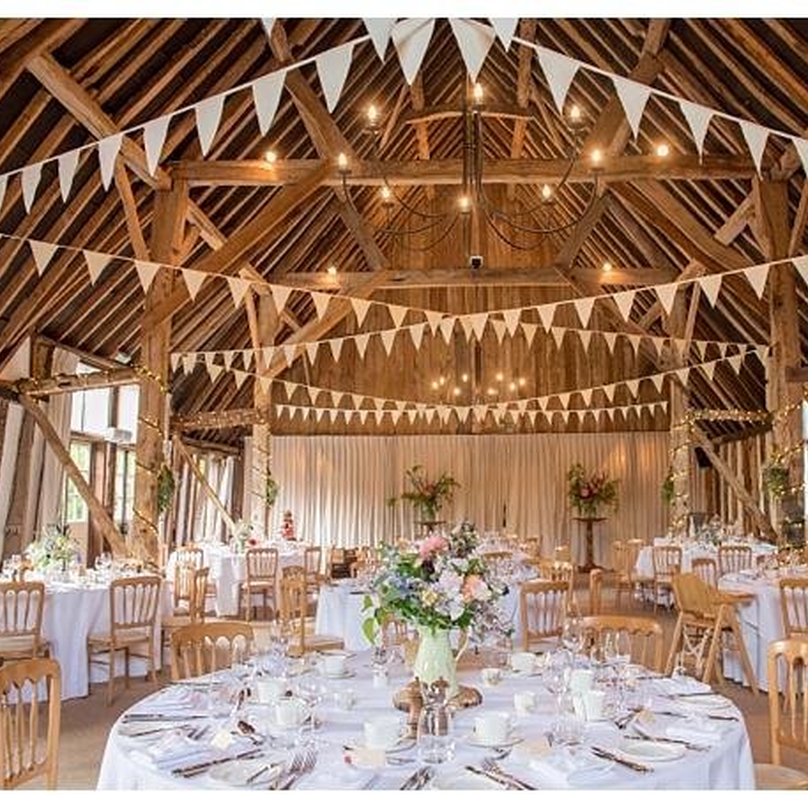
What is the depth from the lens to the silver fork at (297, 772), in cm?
238.3
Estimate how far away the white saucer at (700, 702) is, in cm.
303.8
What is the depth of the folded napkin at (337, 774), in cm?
229.0
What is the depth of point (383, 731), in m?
2.49
